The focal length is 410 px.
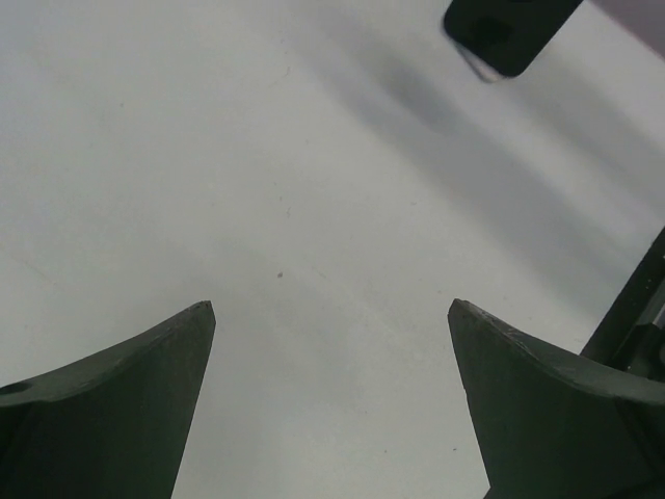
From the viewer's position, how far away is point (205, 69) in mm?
398

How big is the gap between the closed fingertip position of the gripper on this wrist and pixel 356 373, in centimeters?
21.2

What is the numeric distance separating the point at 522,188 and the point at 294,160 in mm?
234

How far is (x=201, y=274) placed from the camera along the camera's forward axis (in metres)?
0.344

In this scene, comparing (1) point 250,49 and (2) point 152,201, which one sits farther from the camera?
(1) point 250,49

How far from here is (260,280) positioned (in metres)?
0.351

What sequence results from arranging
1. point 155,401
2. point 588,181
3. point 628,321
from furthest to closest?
point 588,181, point 628,321, point 155,401

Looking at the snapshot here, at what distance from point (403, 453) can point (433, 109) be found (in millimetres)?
332

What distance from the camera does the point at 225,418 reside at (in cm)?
31.8

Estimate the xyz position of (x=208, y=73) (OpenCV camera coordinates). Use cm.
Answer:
(-12.6, -17.7, 39.7)

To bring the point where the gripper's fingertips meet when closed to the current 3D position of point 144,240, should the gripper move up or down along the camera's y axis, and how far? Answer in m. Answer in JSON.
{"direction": "up", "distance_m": 0.028}

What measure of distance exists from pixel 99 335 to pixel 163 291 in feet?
0.191

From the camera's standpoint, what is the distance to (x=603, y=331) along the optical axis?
0.388m

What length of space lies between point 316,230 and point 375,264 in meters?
0.062

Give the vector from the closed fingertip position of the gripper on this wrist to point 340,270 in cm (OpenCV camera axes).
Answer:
(0.6, -0.2, 21.5)

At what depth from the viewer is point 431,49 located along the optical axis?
0.447m

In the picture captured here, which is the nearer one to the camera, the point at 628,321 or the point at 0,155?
the point at 0,155

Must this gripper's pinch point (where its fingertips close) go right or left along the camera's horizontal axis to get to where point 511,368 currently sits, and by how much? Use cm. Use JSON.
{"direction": "right", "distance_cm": 4.4}

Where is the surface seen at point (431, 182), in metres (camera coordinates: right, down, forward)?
(0.095, -0.070, 0.402)

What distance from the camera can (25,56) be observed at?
37.3cm

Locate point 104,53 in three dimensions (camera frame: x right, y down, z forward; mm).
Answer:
(-223, -191, 386)

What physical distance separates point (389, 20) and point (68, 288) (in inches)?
16.44

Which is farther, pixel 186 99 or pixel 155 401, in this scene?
pixel 186 99

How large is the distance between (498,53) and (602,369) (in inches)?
10.28

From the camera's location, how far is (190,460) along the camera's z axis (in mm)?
306

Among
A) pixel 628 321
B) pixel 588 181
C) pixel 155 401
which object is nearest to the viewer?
pixel 155 401

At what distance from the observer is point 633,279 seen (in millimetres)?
413
